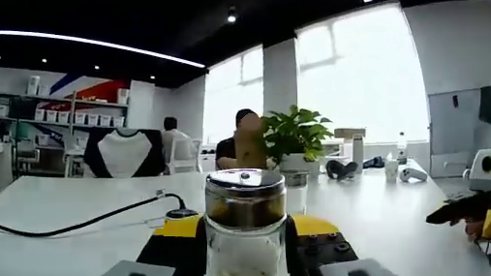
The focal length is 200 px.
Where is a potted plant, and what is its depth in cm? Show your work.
Location: (295, 133)
Edge pixels: (265, 135), (323, 140)
Size in the image = √((323 − 265)² + (140 − 135)²) = 58 px
True size ≈ 29.2 cm
Distance = focal length × true size ÷ size in the image = 200 × 29.2 ÷ 58 = 100.7 cm
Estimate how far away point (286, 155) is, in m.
0.926
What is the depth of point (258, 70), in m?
3.410
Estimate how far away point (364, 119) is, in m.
2.124
